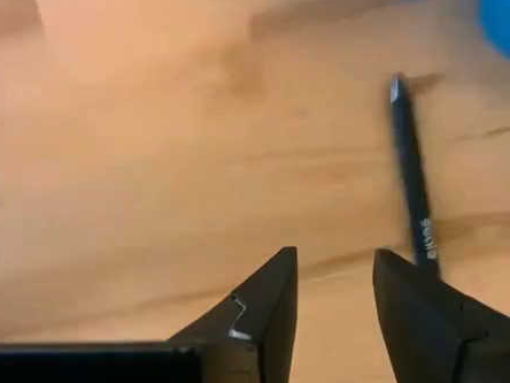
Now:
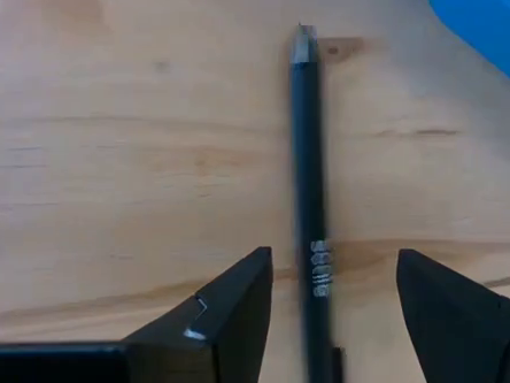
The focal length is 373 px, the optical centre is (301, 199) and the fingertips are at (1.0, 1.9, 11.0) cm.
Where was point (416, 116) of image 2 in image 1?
[490, 121]
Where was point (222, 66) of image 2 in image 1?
[342, 108]
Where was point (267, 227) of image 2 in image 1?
[386, 214]
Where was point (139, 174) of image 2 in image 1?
[293, 188]
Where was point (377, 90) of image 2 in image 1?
[456, 107]
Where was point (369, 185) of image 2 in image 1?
[458, 176]
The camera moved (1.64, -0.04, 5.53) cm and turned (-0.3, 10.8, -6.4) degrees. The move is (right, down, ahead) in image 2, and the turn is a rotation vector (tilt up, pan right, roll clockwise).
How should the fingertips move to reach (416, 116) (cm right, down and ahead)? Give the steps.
In image 1: (490, 121)
Lens distortion: small
Corrected for the turn = (490, 121) rotated by (0.3, -10.8, 6.4) degrees = (416, 141)
Shift in y = 141 − 116 = 25 px
Pixels from centre = 141 − 199 = -58 px
Depth = (focal length × move down − pixels from centre × move ahead) / shift = (373 × (-0.04) − (-58) × 5.53) / 25 = (-14.92 − (-320.74)) / 25 = 305.82 / 25 = 12.2 cm
Right of the camera = (x − centre x) × depth / focal length = (416 − 301) × 12.2 / 373 = 3.8 cm
Down from the camera = (y − centre y) × depth / focal length = (116 − 199) × 12.2 / 373 = -2.7 cm
Offset = (right, down, depth) − fingertips = (3.8, -2.7, 12.2) − (1.0, 1.9, 11.0) = (2.8, -4.6, 1.2) cm
Between the fingers? no
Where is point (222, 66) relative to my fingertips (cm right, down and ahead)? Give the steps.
In image 1: (342, 108)
Lens distortion: small
Corrected for the turn = (342, 108) rotated by (0.3, -10.8, 6.4) degrees = (282, 108)
Shift in x = 282 − 222 = 60 px
Pixels from centre = 282 − 301 = -19 px
Depth = (focal length × move right − pixels from centre × move ahead) / shift = (373 × 1.64 − (-19) × 5.53) / 60 = (611.72 − (-105.07)) / 60 = 716.79 / 60 = 11.9 cm
Right of the camera = (x − centre x) × depth / focal length = (222 − 301) × 11.9 / 373 = -2.5 cm
Down from the camera = (y − centre y) × depth / focal length = (66 − 199) × 11.9 / 373 = -4.2 cm
Offset = (right, down, depth) − fingertips = (-2.5, -4.2, 11.9) − (1.0, 1.9, 11.0) = (-3.5, -6.1, 0.9) cm
Between the fingers? no
